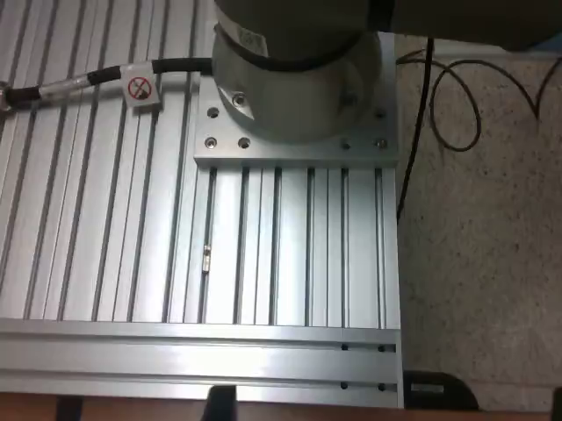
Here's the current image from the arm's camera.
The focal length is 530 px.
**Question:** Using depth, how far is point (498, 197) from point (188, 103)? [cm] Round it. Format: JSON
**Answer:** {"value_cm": 101}

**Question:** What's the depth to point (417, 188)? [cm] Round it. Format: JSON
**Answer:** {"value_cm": 133}

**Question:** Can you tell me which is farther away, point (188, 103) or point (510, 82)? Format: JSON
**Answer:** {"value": "point (510, 82)"}

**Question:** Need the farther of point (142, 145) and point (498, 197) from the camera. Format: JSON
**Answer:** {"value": "point (498, 197)"}

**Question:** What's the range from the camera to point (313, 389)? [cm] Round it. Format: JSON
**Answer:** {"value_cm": 43}

